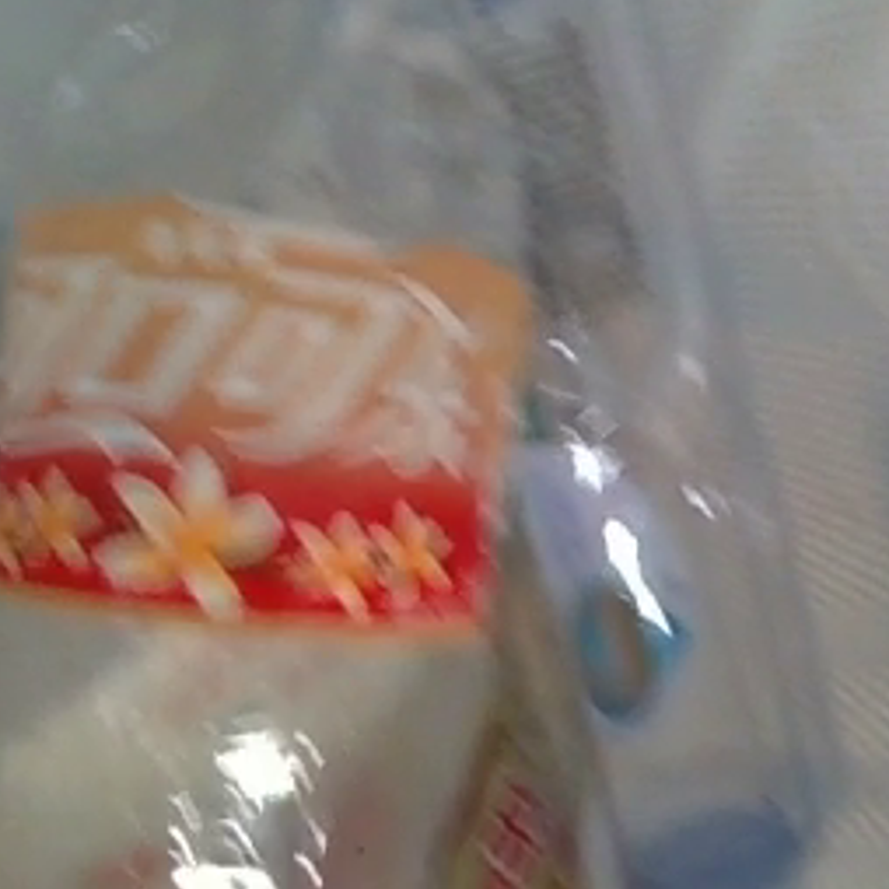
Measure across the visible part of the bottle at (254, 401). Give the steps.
Actual size ≈ 5.7 cm
Opposite edges: (1, 375), (513, 428)
Size in the image = √((513 − 1)² + (428 − 375)²) = 515 px
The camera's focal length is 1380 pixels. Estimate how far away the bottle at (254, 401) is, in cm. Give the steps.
Distance = focal length × actual size ÷ size in the image = 1380 × 5.7 ÷ 515 = 15.3 cm
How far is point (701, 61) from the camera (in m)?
0.230
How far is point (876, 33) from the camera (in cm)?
20.8
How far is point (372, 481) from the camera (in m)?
0.147
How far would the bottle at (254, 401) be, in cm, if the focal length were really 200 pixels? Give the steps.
Distance = focal length × actual size ÷ size in the image = 200 × 5.7 ÷ 515 = 2.2 cm
